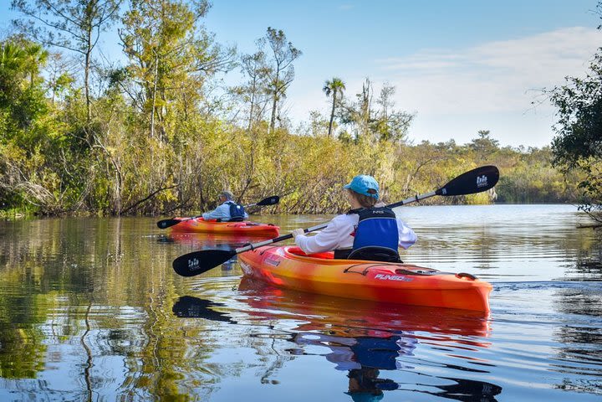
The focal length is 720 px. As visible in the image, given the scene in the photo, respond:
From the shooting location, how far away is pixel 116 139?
85.0 feet

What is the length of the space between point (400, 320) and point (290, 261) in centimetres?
206

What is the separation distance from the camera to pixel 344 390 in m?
3.35

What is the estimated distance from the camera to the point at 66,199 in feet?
83.0

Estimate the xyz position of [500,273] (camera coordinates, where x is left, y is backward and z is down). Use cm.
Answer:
(-230, -832, 83)

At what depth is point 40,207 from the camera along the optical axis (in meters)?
24.9

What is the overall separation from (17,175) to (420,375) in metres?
23.0

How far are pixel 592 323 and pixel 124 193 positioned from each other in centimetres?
2298

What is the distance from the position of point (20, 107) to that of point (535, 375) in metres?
24.4

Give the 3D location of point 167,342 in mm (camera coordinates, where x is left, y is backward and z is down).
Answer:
(825, -4469, 871)

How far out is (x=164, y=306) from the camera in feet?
19.7

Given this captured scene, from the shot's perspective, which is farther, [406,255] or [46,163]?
[46,163]

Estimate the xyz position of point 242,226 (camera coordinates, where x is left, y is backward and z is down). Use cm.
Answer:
(118, -1468, 52)

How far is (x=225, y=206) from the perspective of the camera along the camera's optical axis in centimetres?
1538

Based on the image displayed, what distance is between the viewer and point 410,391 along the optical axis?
3305mm

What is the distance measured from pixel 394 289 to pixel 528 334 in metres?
1.31

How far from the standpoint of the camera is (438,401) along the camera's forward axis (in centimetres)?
314

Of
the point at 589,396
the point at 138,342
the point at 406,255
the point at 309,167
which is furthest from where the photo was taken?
the point at 309,167

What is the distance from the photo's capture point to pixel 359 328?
4922 millimetres

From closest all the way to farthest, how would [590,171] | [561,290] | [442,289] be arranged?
[442,289], [561,290], [590,171]

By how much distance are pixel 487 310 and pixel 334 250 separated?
1764 mm

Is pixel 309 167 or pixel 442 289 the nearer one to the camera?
pixel 442 289
